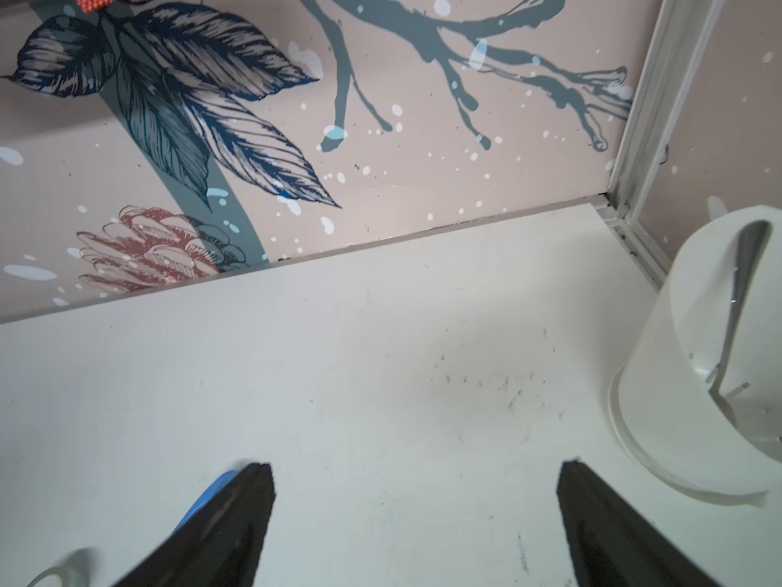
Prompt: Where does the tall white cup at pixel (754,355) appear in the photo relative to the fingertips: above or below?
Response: above

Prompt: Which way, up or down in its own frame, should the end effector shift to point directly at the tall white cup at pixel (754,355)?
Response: down

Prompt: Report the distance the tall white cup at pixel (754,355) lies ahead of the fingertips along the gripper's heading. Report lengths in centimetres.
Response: 14.6cm

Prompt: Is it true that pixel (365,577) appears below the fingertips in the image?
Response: yes

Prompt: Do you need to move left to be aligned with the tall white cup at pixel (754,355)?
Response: no

